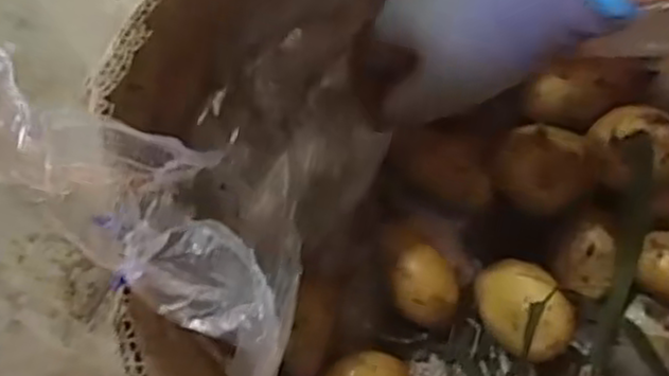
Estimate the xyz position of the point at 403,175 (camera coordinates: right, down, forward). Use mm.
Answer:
(48, -9, 529)

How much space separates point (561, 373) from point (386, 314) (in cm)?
12.0

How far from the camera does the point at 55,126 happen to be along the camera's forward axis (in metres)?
0.222

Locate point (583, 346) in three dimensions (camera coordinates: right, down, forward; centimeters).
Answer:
(15.8, 10.1, 48.3)

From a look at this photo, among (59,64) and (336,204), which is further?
(59,64)

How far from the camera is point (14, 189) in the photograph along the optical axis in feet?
1.818

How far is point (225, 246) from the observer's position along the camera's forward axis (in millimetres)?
271

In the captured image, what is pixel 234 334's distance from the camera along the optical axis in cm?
25.7

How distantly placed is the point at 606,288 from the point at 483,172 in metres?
0.106

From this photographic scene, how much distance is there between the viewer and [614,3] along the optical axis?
310 millimetres

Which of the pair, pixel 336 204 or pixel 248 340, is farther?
pixel 336 204

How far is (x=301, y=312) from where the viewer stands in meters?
0.449

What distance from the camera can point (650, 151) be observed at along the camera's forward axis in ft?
1.455

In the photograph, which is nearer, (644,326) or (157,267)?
(157,267)

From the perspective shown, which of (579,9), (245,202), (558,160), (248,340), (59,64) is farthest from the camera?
(59,64)

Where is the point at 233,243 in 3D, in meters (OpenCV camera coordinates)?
(-0.036, 0.020, 0.273)

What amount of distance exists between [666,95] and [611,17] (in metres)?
0.224

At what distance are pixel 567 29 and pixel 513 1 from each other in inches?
1.02

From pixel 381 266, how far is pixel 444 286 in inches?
1.71

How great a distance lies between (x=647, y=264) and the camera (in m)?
0.450

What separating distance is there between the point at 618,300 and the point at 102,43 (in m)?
0.430

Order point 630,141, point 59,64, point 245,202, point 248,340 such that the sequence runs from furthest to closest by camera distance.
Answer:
point 59,64 → point 630,141 → point 245,202 → point 248,340

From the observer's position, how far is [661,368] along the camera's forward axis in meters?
0.458
